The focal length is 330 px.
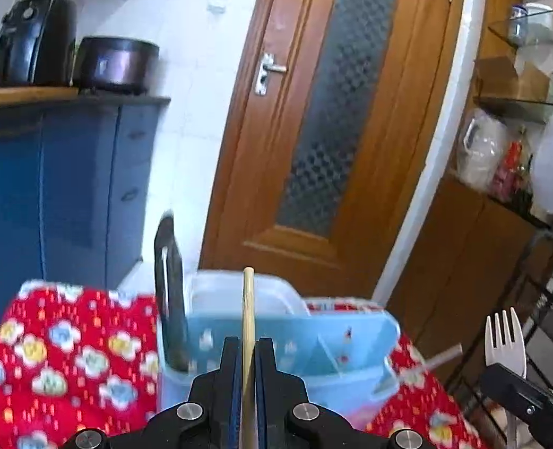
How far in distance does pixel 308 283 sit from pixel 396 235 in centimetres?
48.0

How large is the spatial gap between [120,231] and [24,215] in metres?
0.62

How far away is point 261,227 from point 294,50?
0.78 meters

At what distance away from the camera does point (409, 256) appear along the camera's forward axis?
135.9 centimetres

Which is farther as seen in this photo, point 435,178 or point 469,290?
point 435,178

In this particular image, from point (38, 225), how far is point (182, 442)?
2.455 ft

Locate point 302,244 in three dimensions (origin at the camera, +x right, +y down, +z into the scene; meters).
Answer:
(0.120, 0.090, 1.497)

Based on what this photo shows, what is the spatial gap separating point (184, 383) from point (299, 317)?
110 mm

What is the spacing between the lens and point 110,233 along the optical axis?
1.06m

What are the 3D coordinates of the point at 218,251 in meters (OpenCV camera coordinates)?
(-0.267, 0.125, 1.504)

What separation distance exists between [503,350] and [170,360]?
20.4 cm

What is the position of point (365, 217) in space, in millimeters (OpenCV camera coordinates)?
(400, -35, 1445)

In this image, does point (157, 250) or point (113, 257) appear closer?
point (157, 250)

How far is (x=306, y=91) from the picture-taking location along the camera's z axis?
1263 mm

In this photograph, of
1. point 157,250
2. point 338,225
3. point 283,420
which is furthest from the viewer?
point 338,225

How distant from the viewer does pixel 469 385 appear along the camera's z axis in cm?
43.4

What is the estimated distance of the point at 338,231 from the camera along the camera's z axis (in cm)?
147.2

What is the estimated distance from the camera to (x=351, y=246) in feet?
4.90

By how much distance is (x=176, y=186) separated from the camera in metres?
1.39

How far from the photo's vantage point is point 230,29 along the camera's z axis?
3.824 ft

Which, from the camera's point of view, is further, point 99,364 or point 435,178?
point 435,178

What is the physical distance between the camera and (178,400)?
0.522 feet

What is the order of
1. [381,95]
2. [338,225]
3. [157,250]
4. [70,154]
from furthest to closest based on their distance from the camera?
1. [338,225]
2. [381,95]
3. [70,154]
4. [157,250]
